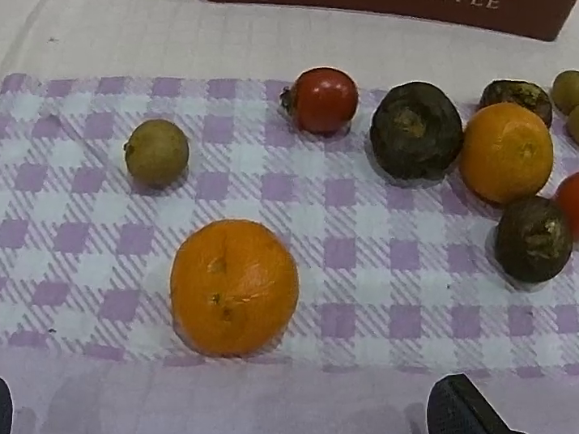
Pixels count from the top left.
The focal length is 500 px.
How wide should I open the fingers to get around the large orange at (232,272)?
3.9 cm
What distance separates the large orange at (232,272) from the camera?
14.5 cm
